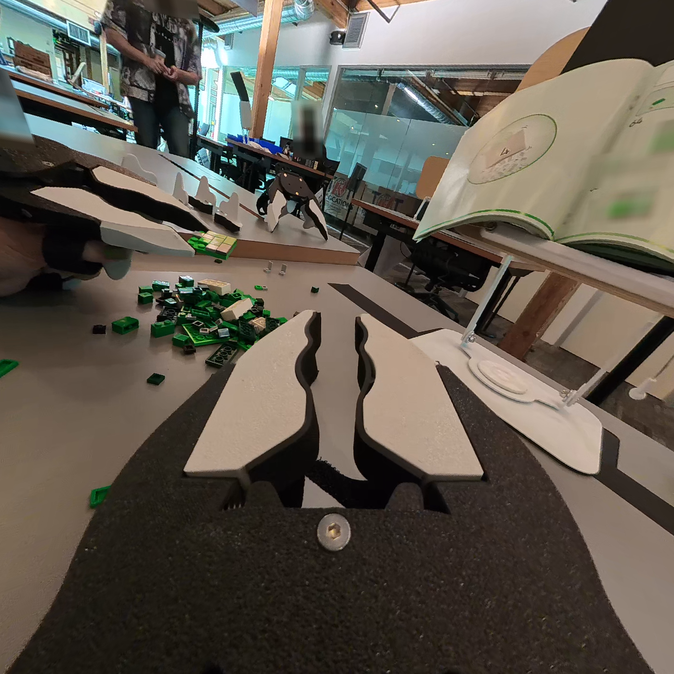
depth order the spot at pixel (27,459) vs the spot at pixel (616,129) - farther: the spot at pixel (616,129)
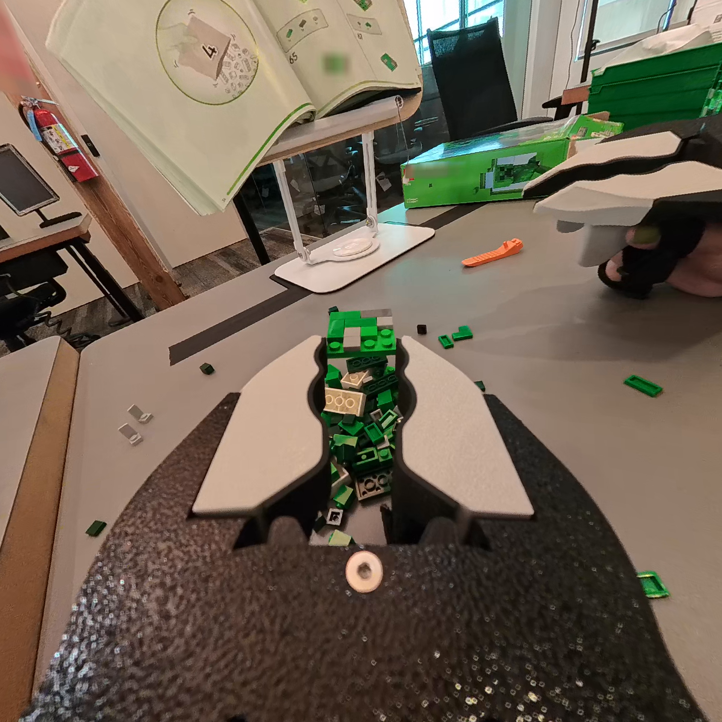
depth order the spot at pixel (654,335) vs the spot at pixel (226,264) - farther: the spot at pixel (226,264)
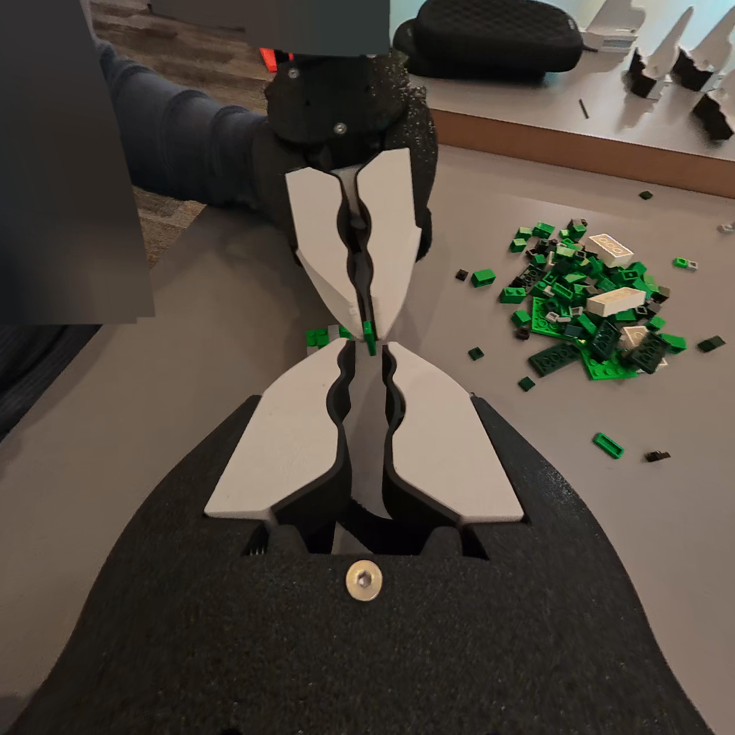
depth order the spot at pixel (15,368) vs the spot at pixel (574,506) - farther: the spot at pixel (15,368)
